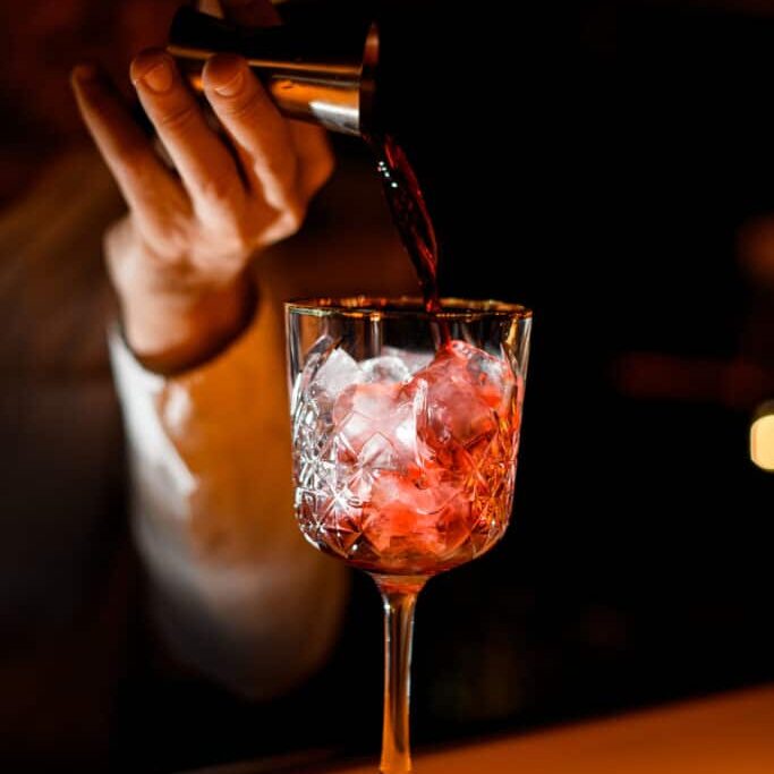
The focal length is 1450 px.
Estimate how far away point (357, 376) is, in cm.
51.4
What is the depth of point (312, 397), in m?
0.524
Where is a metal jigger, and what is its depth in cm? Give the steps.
Location: (291, 64)
Opposite edges: (171, 30), (373, 88)
Size in the image = sqrt((373 - 171)**2 + (88 - 30)**2) = 210 px
True size ~ 7.8 cm
Depth = focal length * true size / size in the image = 1450 * 7.8 / 210 = 53.9 cm
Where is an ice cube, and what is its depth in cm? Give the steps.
Location: (465, 397)
Opposite edges: (451, 450), (477, 348)
Size in the image = sqrt((477 - 451)**2 + (450 - 348)**2) = 105 px
True size ~ 3.7 cm
Depth = focal length * true size / size in the image = 1450 * 3.7 / 105 = 51.1 cm
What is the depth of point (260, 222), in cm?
63.3
